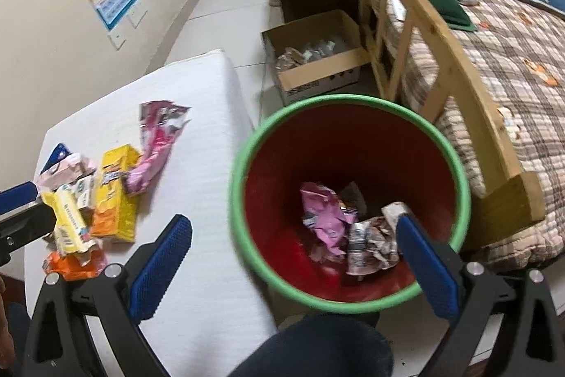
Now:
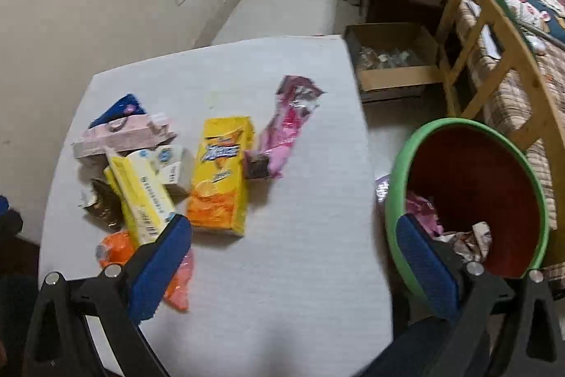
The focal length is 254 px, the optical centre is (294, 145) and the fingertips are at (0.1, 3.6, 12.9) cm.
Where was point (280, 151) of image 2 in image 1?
[142, 168]
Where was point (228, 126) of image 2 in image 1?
[117, 155]
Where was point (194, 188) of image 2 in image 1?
[96, 207]
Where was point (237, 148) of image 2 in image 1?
[120, 171]
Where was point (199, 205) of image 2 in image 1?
[98, 220]
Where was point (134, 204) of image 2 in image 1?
[58, 225]
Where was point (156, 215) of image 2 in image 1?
[73, 231]
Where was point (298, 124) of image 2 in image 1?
[170, 141]
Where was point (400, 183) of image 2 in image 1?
[236, 180]
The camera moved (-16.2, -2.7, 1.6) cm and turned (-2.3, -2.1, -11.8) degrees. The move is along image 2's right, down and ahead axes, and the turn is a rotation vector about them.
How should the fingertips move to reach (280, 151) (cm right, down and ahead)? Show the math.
Same point in image 1: (142, 168)
Lens distortion: too large to triangulate
Depth by eye: about 25.2 cm
Right of the camera = (x - centre x) * depth / focal length = (280 - 294) * 25.2 / 254 = -1.4 cm
Down from the camera = (y - centre y) * depth / focal length = (151 - 145) * 25.2 / 254 = 0.6 cm
From the fingertips = (right, down, depth) - fingertips = (-1.4, 0.6, 25.2) - (0.1, 3.6, 12.9) = (-1.5, -3.0, 12.3) cm
Between the fingers? no
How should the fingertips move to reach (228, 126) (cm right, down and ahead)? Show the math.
Same point in image 1: (117, 155)
Lens distortion: too large to triangulate
Depth by eye: about 28.7 cm
Right of the camera: about -7.6 cm
Down from the camera: about -2.2 cm
From the fingertips = (right, down, depth) - fingertips = (-7.6, -2.2, 28.7) - (0.1, 3.6, 12.9) = (-7.7, -5.8, 15.8) cm
Between the fingers? no
